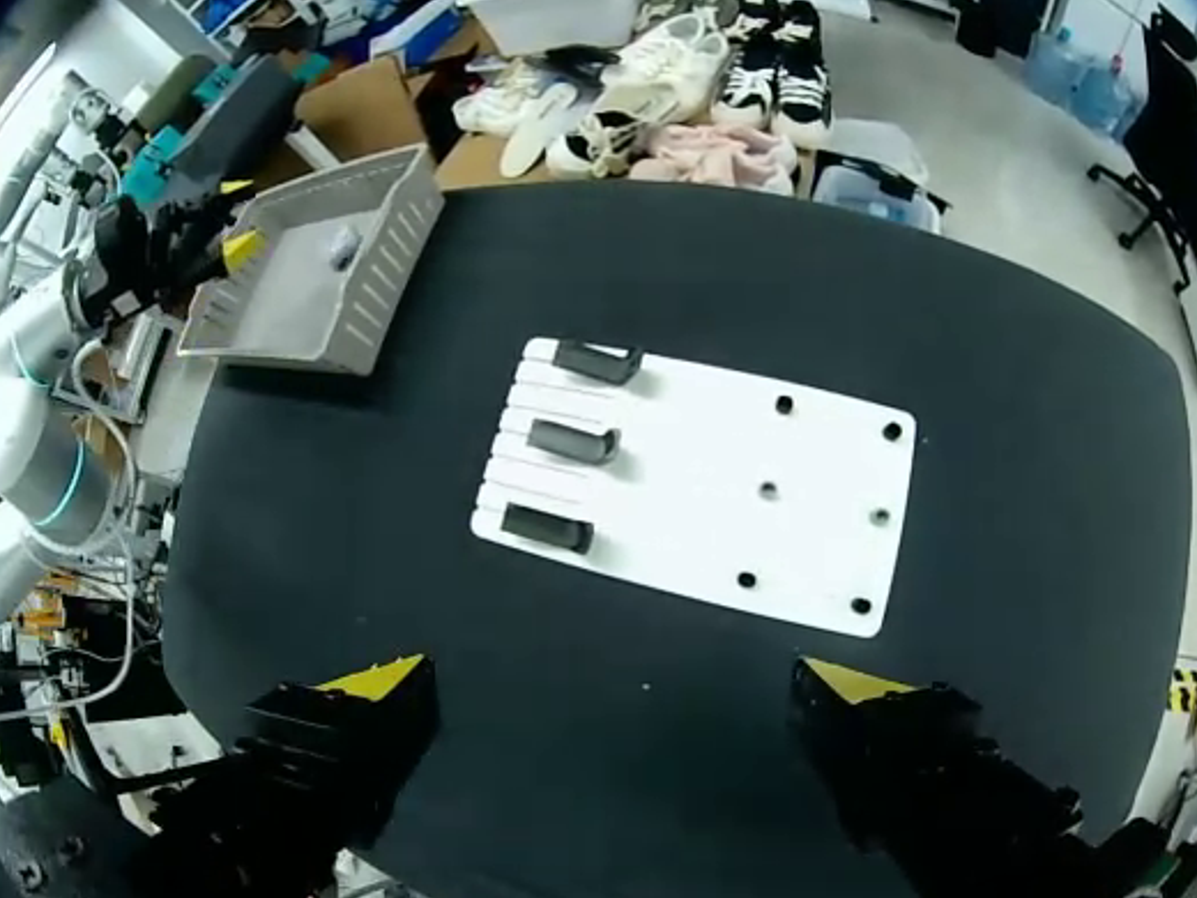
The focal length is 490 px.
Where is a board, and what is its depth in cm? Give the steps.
Pixel: (698, 484)
Edges: (671, 593), (727, 370)
Size in the image = sqrt((727 - 671)^2 + (593 - 370)^2) = 230 px
True size ≈ 16.0 cm
Distance = focal length * true size / size in the image = 490 * 16.0 / 230 = 34.1 cm
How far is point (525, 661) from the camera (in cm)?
33.3
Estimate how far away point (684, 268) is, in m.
0.364
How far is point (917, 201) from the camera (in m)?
0.849
